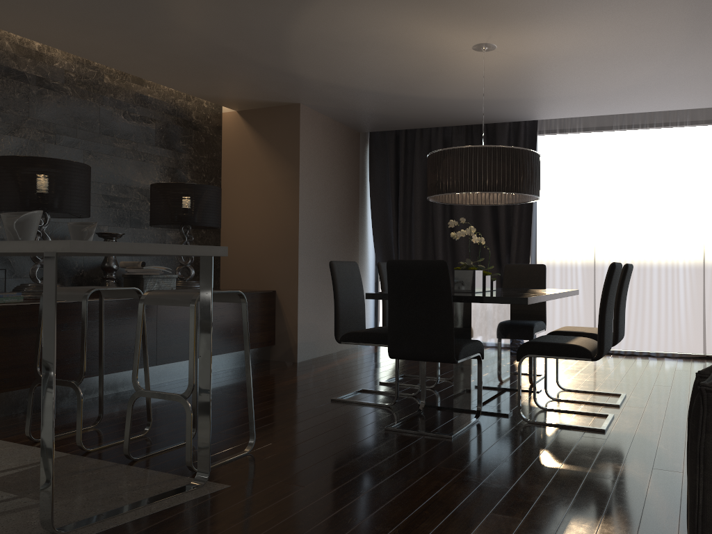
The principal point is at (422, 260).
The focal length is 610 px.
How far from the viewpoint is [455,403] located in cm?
396

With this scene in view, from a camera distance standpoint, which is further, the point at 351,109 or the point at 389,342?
the point at 351,109

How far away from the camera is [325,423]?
3.59 metres

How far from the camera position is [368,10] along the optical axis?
3.76 m

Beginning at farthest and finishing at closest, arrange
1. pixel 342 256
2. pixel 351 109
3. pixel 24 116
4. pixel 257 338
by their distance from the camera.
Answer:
pixel 342 256, pixel 351 109, pixel 257 338, pixel 24 116

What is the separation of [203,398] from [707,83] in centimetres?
470

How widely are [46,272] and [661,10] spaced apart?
3.55m

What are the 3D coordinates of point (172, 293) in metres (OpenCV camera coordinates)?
(-1.16, 0.15, 2.83)

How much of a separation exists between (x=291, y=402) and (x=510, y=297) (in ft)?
5.62

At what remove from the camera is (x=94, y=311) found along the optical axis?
419cm

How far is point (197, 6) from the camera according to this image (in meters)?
3.73

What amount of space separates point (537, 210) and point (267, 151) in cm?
301

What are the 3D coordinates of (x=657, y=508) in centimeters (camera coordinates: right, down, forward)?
(90, 95, 236)

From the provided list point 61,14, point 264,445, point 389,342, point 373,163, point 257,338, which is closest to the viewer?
point 264,445

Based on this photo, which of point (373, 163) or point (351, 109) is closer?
point (351, 109)

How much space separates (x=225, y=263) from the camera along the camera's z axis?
6255 millimetres

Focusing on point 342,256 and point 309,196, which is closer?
point 309,196

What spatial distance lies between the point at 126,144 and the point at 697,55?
4.65 meters

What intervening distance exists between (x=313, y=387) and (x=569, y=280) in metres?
3.35

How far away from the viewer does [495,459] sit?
295cm

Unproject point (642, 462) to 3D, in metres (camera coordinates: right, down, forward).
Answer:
(1.05, 0.96, 2.92)

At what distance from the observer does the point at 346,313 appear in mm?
4302

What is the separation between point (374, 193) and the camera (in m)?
7.41
